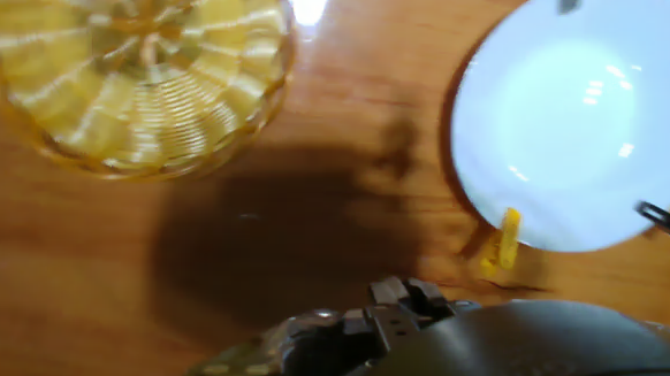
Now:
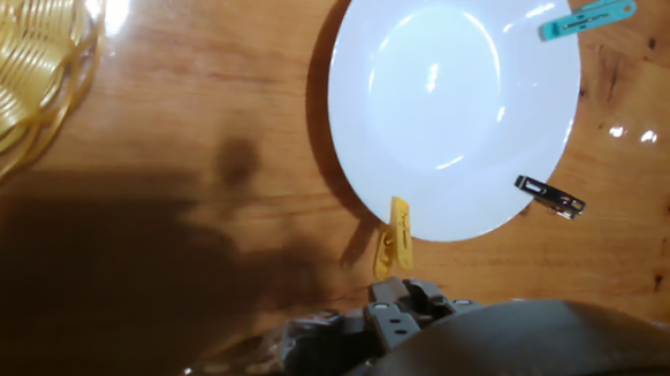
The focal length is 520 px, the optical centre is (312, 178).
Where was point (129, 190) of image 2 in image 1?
[299, 182]
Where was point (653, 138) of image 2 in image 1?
out of view
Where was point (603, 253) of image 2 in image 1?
out of view
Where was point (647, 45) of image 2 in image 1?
out of view
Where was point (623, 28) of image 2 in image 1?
out of view
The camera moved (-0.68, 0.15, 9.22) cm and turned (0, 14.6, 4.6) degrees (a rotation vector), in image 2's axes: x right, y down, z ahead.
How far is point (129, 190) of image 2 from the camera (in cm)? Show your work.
Match in image 1: (299, 182)
Lens distortion: small
With the camera's turn undone = (299, 182) rotated by (0, -14.6, -4.6) degrees = (163, 189)
Parallax in x = 163 − 129 = 34 px
Pixels from centre = 163 − 312 = -149 px
Depth = (focal length × move right − pixels from centre × move ahead) / parallax = (520 × (-0.68) − (-149) × 9.22) / 34 = (-353.6 − (-1373.78)) / 34 = 1020.18 / 34 = 30.0 cm
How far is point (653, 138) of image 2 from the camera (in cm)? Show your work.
Match in image 1: out of view, so can't triangulate
Estimated depth ≈ 48.1 cm
